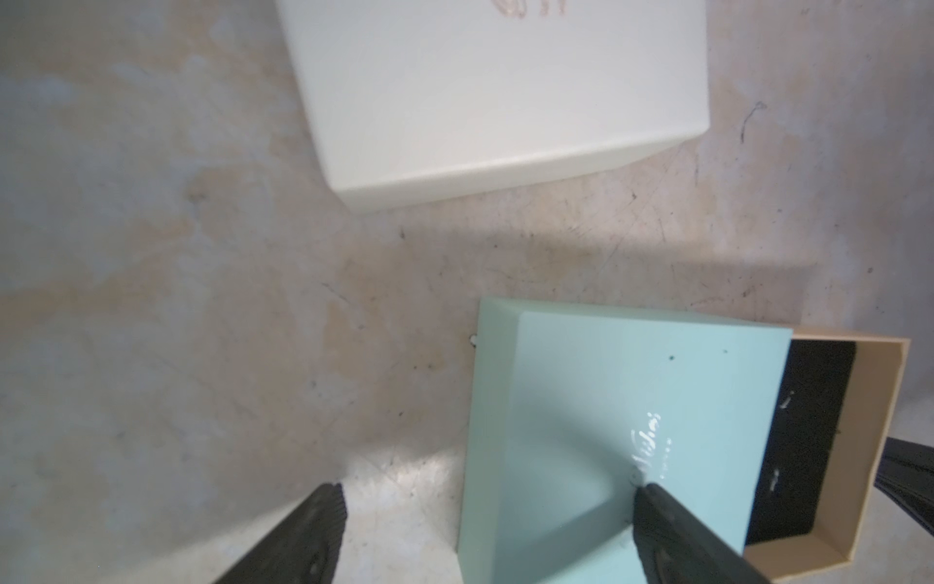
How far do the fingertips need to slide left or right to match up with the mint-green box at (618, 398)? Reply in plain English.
I need to move sideways to line up with the mint-green box, and the move is 3.5 cm to the right.
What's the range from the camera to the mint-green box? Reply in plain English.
The distance between the lens and the mint-green box is 8.3 cm.
